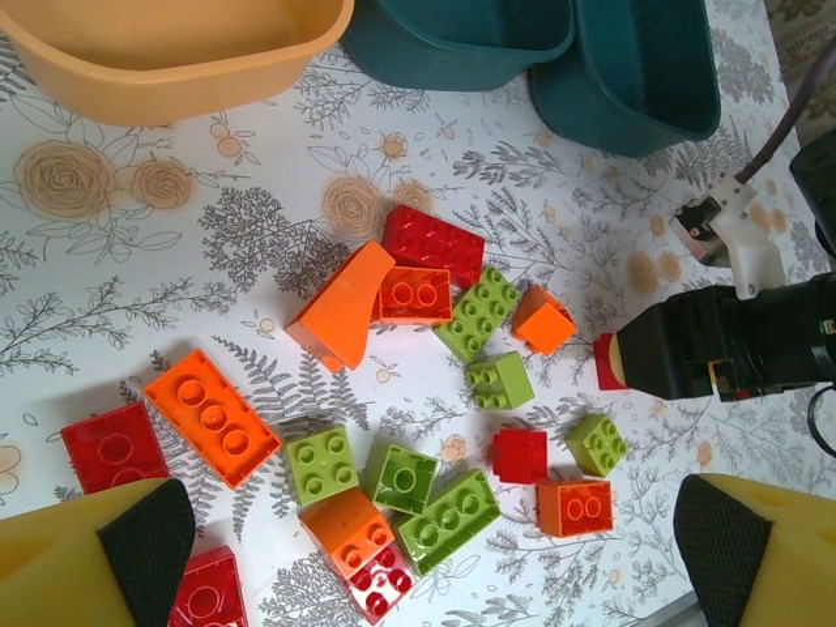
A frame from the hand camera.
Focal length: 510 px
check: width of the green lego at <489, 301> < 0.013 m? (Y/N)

N

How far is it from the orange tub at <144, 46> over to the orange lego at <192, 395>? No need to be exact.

0.19 m

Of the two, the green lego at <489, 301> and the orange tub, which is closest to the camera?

The orange tub

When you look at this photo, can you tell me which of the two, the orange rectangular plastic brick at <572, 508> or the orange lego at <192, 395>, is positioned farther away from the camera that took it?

The orange rectangular plastic brick

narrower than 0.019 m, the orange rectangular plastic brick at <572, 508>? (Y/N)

N

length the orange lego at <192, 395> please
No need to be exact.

0.06 m

